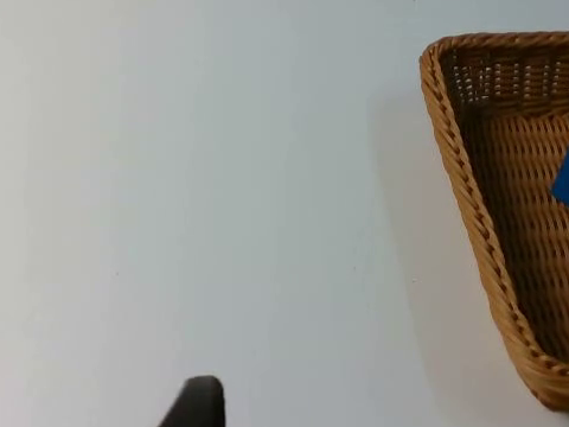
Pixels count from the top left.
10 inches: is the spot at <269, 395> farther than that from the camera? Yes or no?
yes
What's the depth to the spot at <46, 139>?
22.8 inches
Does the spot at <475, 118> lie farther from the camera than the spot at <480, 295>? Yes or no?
yes
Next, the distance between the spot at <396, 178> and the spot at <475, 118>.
3.5 inches
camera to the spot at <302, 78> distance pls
24.9 inches
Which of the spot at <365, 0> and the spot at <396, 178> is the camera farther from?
the spot at <365, 0>
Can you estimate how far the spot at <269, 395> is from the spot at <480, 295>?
6.1 inches
